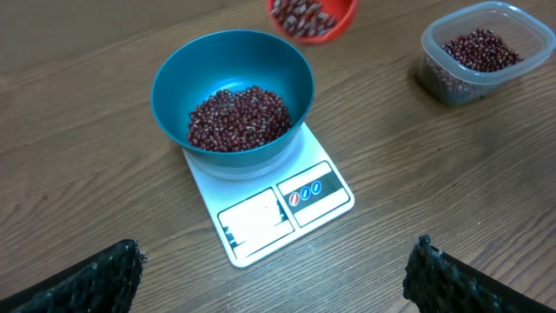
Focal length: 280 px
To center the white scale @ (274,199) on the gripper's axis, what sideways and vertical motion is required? It's 4 mm left and 109 mm down in the gripper's frame.
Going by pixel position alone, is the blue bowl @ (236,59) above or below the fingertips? In the frame, the blue bowl @ (236,59) is above the fingertips.
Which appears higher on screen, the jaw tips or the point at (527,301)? In the image, the jaw tips appear higher than the point at (527,301).
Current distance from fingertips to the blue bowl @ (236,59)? 305 mm away.
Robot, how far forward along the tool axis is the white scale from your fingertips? Roughly 191 mm ahead of the tips.
